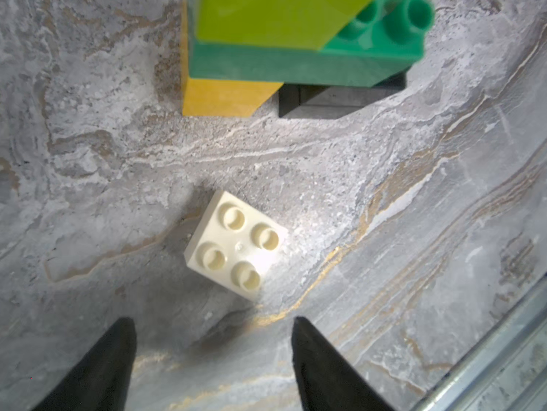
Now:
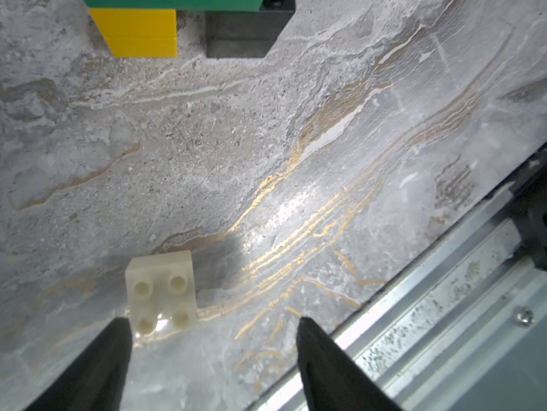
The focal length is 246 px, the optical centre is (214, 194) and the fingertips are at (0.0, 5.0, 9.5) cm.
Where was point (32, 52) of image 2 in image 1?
[90, 101]
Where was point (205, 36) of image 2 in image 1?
[279, 95]
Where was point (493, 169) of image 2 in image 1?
out of view
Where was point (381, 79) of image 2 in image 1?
[448, 148]
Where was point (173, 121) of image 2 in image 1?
[239, 184]
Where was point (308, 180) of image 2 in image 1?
[375, 252]
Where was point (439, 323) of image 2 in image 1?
out of view
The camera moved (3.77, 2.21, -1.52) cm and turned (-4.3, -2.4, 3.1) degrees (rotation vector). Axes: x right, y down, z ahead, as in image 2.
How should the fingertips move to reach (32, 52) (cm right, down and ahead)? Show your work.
Match in image 1: (90, 101)
Lens distortion: small
With the camera's turn undone = (90, 101) rotated by (4.3, 2.4, -3.1) degrees = (94, 88)
Shift in x = 94 − 32 = 62 px
Pixels from centre = 94 − 214 = -120 px
Depth = (focal length × move right − pixels from centre × move ahead) ÷ shift = (246 × 3.77 − (-120) × (-1.52)) ÷ 62 = (927.42 − 182.4) ÷ 62 = 745.02 ÷ 62 = 12.0 cm
Right of the camera ≈ -8.9 cm
Down from the camera ≈ -6.5 cm
Offset = (right, down, depth) − fingertips = (-8.9, -6.5, 12.0) − (0.0, 5.0, 9.5) = (-8.9, -11.5, 2.5) cm
Would the fingertips close on that exact spot? no
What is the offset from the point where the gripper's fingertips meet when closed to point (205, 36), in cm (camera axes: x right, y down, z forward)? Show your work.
Match in image 1: (279, 95)
Lens distortion: small
With the camera's turn undone = (279, 95) rotated by (4.3, 2.4, -3.1) degrees = (286, 68)
Shift in x = 286 − 205 = 81 px
Pixels from centre = 286 − 214 = 72 px
Depth = (focal length × move right − pixels from centre × move ahead) ÷ shift = (246 × 3.77 − 72 × (-1.52)) ÷ 81 = (927.42 − (-109.44)) ÷ 81 = 1036.86 ÷ 81 = 12.8 cm
Right of the camera ≈ -0.4 cm
Down from the camera ≈ -7.7 cm
Offset = (right, down, depth) − fingertips = (-0.4, -7.7, 12.8) − (0.0, 5.0, 9.5) = (-0.4, -12.7, 3.3) cm
Would the fingertips close on that exact spot? no
